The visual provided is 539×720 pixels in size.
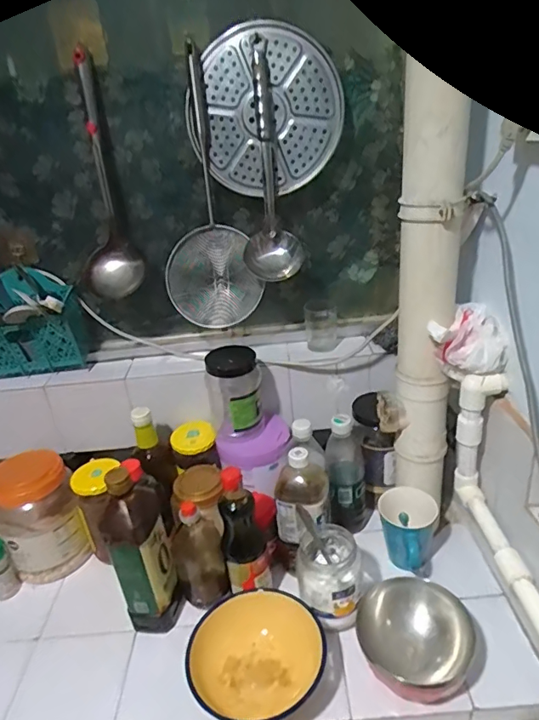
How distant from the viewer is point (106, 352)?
947mm

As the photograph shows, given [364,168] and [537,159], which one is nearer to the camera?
[537,159]

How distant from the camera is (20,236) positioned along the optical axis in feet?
2.857

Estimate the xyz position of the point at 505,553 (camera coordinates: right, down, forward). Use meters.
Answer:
(0.310, 0.255, 0.648)

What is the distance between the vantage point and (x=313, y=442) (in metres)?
0.821

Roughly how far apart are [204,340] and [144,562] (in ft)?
1.387

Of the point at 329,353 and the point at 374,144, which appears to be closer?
the point at 374,144

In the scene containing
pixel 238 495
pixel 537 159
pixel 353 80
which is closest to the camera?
pixel 537 159

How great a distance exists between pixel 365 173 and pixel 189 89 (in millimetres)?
319

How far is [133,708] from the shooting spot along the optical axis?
71.1 cm

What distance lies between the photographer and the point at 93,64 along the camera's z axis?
75.7 centimetres

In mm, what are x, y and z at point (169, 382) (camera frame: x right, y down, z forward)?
(-191, 43, 943)

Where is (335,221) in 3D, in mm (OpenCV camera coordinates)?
(118, -248, 883)

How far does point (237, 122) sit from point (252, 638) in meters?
0.781

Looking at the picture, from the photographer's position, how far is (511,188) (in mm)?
614

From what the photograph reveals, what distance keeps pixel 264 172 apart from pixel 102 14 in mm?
329

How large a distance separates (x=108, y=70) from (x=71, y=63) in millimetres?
56

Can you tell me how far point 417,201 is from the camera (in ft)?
2.059

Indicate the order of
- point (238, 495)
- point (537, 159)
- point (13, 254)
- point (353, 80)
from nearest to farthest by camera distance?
1. point (537, 159)
2. point (238, 495)
3. point (353, 80)
4. point (13, 254)

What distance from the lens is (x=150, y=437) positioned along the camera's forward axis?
85.7cm

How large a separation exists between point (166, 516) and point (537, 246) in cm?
67.3

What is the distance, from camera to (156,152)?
0.852m

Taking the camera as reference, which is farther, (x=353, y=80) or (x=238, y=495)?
(x=353, y=80)
